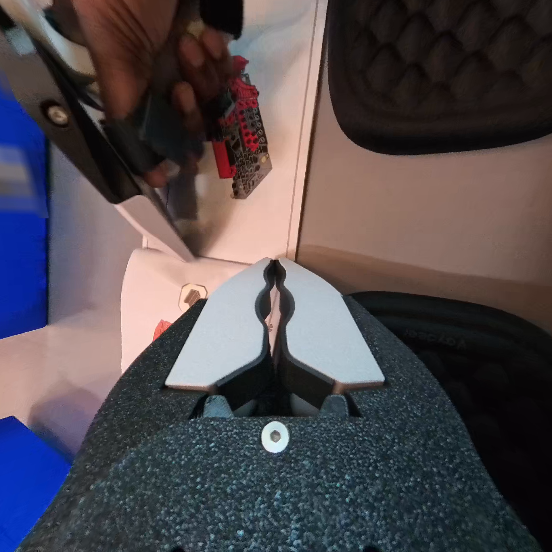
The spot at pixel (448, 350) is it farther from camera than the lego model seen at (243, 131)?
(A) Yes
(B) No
(B)
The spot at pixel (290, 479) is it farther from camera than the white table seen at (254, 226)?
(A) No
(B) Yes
(A)
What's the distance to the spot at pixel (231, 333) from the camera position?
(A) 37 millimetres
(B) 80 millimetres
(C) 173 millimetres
(B)
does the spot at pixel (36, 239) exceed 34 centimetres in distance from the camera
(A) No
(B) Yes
(A)
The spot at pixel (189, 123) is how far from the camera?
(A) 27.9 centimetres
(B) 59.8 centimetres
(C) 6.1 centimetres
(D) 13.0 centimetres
(D)
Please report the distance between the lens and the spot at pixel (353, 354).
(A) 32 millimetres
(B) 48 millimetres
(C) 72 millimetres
(C)
